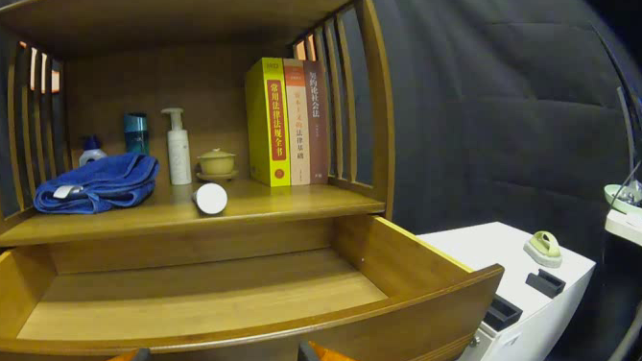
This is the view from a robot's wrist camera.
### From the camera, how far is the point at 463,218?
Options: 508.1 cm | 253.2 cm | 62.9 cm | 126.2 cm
126.2 cm

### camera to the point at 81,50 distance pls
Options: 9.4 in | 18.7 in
18.7 in

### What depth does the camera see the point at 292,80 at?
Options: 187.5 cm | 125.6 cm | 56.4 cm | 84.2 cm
56.4 cm

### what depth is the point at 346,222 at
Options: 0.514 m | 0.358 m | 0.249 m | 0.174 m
0.514 m

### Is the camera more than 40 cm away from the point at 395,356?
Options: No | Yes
No

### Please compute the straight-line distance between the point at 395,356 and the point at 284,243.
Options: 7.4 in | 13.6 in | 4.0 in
13.6 in

